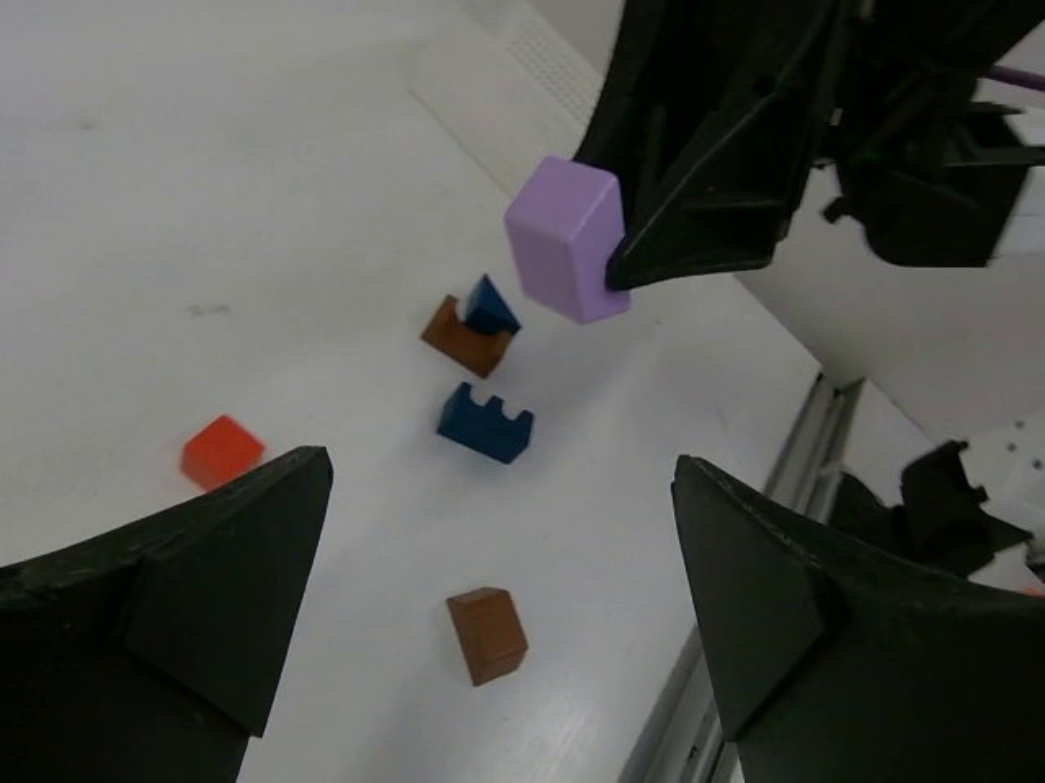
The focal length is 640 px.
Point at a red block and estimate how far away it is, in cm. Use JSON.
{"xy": [221, 451], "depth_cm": 33.5}
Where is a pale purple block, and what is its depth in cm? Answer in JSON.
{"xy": [567, 238], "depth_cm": 18.7}
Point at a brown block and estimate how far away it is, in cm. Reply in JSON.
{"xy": [487, 633], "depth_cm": 36.2}
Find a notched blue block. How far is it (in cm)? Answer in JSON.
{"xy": [485, 423], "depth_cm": 43.4}
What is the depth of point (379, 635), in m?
0.353
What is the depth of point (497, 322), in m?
0.498
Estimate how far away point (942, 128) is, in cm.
27.8
